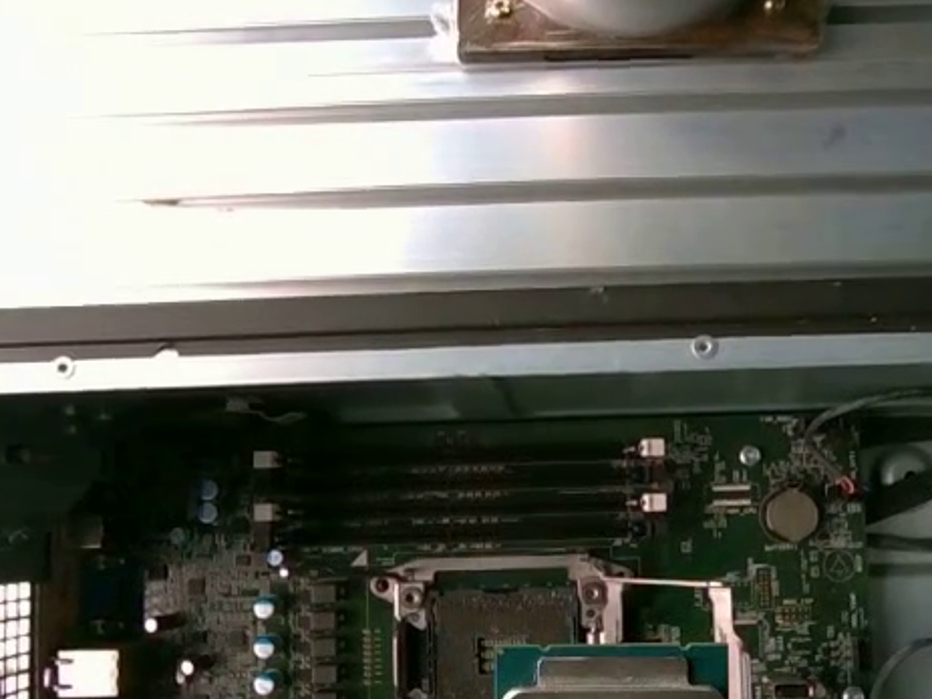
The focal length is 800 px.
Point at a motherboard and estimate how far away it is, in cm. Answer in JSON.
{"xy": [345, 581], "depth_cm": 31.4}
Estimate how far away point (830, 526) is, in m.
0.313
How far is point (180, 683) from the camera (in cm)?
31.0
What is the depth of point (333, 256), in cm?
33.7
